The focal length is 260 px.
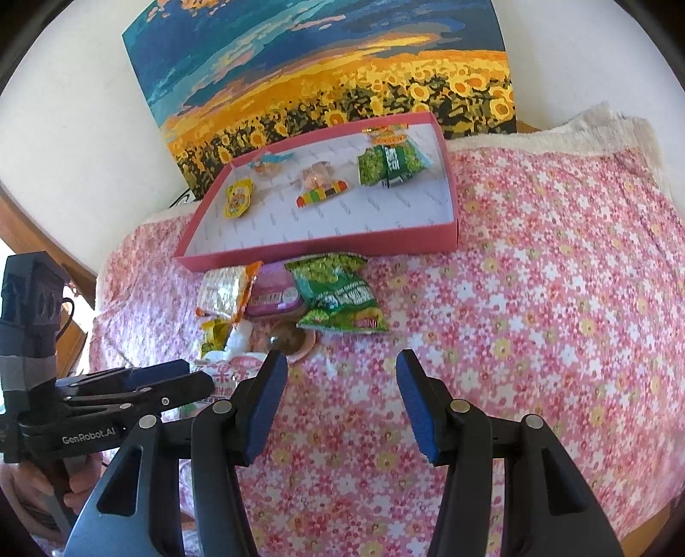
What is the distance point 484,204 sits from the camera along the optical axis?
18.9 centimetres

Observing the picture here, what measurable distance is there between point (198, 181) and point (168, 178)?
0.379ft

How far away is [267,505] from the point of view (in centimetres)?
11.9

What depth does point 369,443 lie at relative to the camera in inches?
5.33

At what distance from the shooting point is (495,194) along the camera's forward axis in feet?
0.615

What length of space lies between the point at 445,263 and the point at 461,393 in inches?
3.65

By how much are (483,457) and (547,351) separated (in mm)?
115

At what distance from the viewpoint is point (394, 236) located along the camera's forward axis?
170 millimetres

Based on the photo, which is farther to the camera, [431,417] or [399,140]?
[399,140]

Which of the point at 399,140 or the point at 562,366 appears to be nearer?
the point at 562,366

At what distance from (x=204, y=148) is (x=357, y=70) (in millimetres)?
247

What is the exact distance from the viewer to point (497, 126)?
22.8 centimetres

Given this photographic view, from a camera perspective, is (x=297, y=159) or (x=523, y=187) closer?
(x=523, y=187)

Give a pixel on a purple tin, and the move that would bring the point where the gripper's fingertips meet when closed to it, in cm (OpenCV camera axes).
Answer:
(276, 295), offset (-5.0, -3.1, 6.0)

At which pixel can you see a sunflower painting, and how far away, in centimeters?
(334,86), 23.7 centimeters

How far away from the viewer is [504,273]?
15.8cm

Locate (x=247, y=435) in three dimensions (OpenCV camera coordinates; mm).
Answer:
(-29, 44, 66)

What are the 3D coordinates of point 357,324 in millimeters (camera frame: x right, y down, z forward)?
(9, 23, 164)

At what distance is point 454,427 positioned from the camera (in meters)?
0.068

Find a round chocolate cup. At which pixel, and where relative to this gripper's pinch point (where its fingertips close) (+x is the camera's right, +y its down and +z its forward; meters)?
(291, 338), offset (-0.039, 0.000, 0.057)

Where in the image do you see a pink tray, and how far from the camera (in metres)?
(325, 248), 0.189 metres

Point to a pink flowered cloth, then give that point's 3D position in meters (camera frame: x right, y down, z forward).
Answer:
[534,300], at (0.128, 0.009, 0.142)
